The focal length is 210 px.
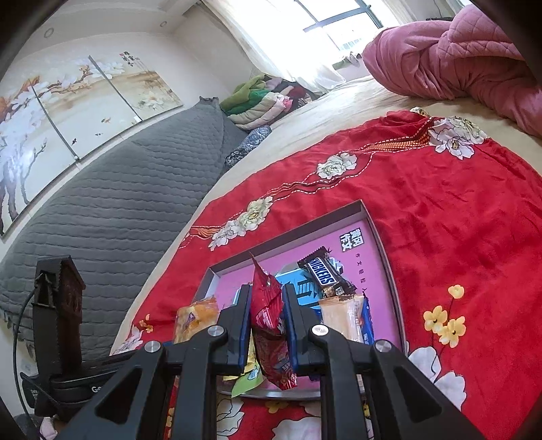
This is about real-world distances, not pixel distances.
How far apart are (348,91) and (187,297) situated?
1310 mm

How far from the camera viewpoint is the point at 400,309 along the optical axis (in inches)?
5.02

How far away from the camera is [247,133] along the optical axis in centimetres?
174.9

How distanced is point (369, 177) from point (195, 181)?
0.985 meters

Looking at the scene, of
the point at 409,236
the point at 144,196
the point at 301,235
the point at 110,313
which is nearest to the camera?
the point at 409,236

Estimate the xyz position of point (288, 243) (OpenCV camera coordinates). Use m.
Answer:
(0.030, 0.011, 0.320)

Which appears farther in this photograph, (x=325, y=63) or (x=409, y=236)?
(x=325, y=63)

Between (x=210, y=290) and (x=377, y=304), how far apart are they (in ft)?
0.953

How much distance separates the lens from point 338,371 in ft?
0.176

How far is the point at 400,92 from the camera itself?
449 mm

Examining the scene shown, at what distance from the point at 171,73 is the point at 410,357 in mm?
2496

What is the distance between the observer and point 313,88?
1950mm

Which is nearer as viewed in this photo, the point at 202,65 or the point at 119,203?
the point at 119,203

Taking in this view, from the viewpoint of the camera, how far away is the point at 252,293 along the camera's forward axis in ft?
0.358

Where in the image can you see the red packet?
(268, 311)

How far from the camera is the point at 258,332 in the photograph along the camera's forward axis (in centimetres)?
9.5

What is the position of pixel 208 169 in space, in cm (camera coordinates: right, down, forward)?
(-36.8, -41.4, 119.0)

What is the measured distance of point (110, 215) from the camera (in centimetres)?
67.0
